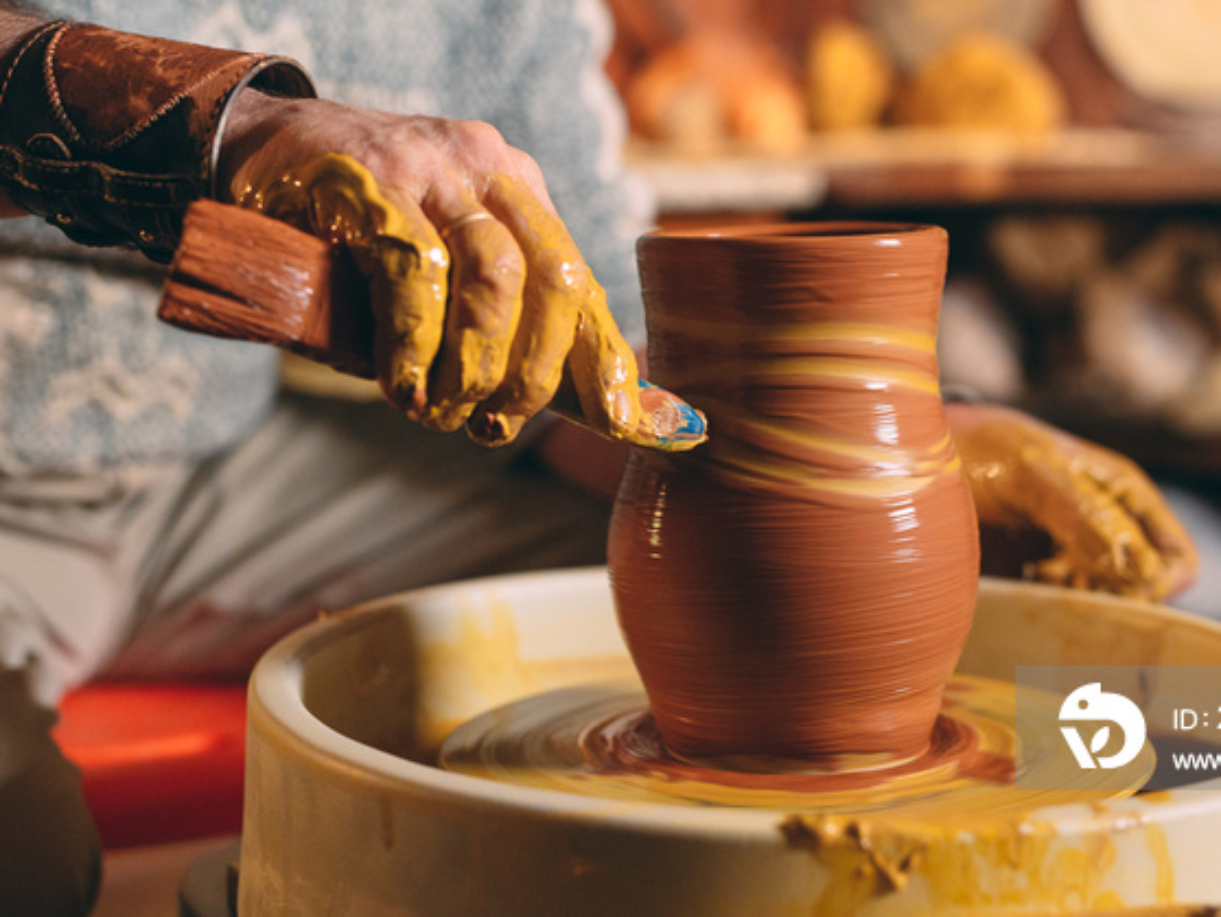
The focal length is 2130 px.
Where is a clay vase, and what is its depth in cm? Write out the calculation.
Location: (797, 500)
Edge pixels: (793, 767), (797, 224)
Span in the image = sqrt((797 - 793)^2 + (767 - 224)^2) = 543 px
Real span: about 16.8 cm
Depth = focal length * real span / span in the image = 2130 * 16.8 / 543 = 65.9 cm
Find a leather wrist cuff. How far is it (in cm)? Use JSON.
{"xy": [121, 130], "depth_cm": 63.7}
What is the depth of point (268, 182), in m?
0.60
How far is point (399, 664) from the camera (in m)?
0.76
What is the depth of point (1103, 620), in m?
0.77
